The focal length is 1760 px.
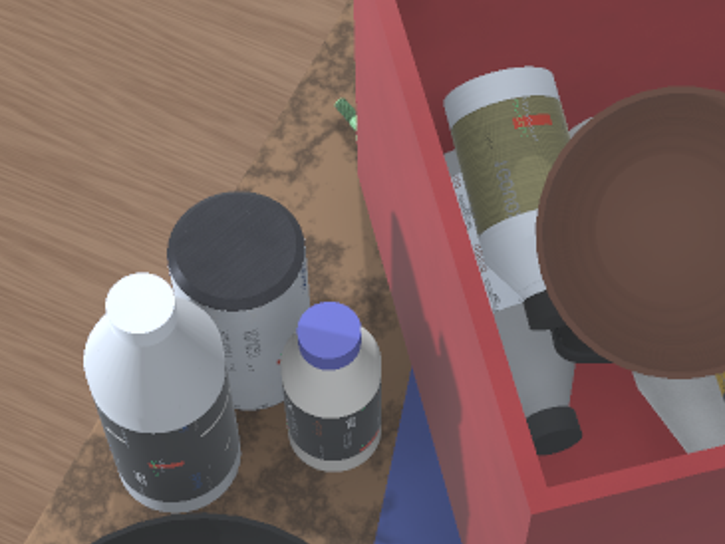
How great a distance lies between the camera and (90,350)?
32.15 inches

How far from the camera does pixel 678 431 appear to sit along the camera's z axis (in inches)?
34.57

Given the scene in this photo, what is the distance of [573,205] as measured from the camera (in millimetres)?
779

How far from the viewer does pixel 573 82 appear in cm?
96.1

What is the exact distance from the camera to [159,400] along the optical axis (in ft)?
2.634

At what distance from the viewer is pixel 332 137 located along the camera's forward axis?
3.351 ft

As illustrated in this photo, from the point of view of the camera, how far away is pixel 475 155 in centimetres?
83.1

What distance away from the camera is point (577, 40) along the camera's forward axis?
3.039ft
